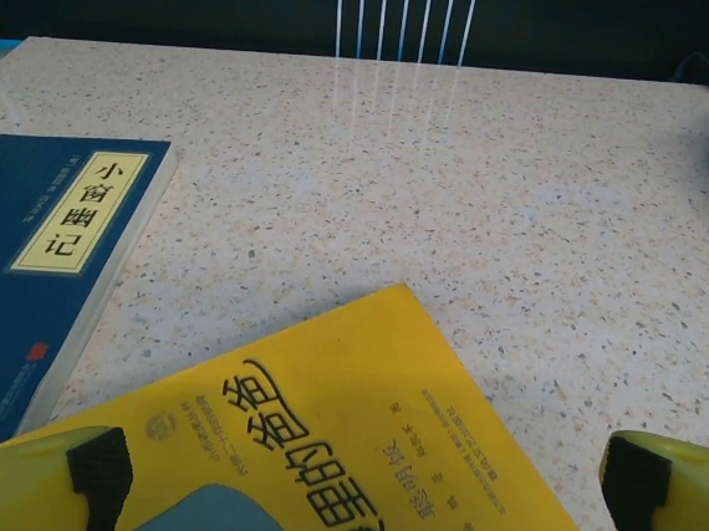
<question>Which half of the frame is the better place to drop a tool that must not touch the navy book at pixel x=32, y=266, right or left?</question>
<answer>Right</answer>
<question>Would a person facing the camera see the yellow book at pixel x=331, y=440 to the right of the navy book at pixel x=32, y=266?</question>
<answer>No</answer>
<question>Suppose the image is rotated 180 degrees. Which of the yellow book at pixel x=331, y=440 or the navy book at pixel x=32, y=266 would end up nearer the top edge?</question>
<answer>The yellow book</answer>
